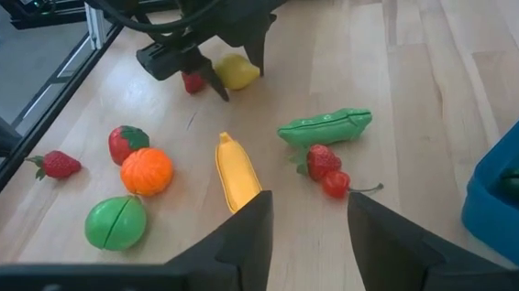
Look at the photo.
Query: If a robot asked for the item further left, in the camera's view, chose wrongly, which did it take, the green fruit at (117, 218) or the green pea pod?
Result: the green pea pod
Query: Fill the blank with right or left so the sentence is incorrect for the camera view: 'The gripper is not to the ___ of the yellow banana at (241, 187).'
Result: right
